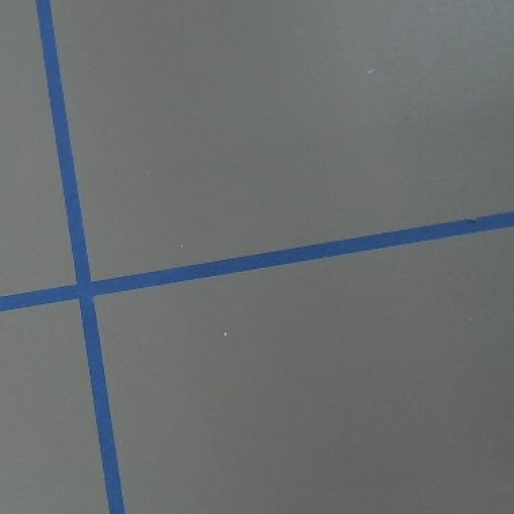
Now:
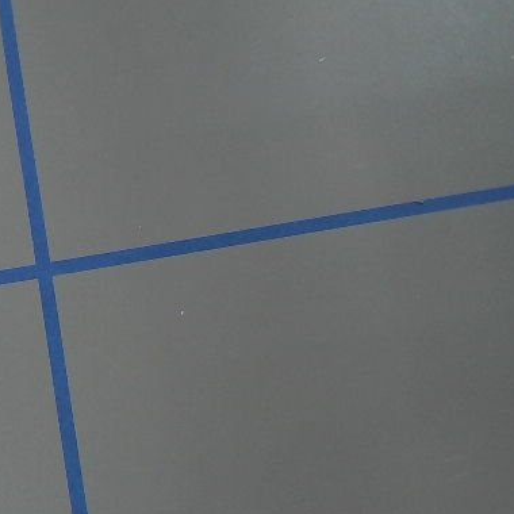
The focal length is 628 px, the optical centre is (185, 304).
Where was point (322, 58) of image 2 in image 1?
[370, 71]
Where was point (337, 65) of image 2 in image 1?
[386, 78]
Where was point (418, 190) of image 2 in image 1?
[470, 207]
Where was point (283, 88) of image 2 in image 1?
[329, 102]
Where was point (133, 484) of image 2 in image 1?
[174, 509]
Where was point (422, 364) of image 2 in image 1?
[473, 389]
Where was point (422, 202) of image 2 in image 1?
[474, 220]
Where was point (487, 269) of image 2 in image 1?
out of view
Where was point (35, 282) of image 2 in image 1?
[76, 302]
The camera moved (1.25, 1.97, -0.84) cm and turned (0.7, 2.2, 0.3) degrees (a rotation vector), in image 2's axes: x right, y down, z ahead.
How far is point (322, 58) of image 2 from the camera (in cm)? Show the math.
Match in image 1: (370, 71)
Lens distortion: small
Without the rotation = (370, 71) rotated by (-0.7, -2.2, -0.3) degrees = (342, 81)
Disparity in y = 81 - 58 = 23 px
Pixels from centre = 81 - 304 = -223 px
Depth = (focal length * move down - pixels from centre * move ahead) / disparity = (628 * 1.97 - (-223) * (-0.84)) / 23 = (1237.16 - 187.32) / 23 = 1049.84 / 23 = 45.6 cm
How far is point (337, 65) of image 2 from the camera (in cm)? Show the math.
Match in image 1: (386, 78)
Lens distortion: small
Without the rotation = (386, 78) rotated by (-0.7, -2.2, -0.3) degrees = (358, 88)
Disparity in y = 88 - 65 = 23 px
Pixels from centre = 88 - 304 = -216 px
Depth = (focal length * move down - pixels from centre * move ahead) / disparity = (628 * 1.97 - (-216) * (-0.84)) / 23 = (1237.16 - 181.44) / 23 = 1055.72 / 23 = 45.9 cm
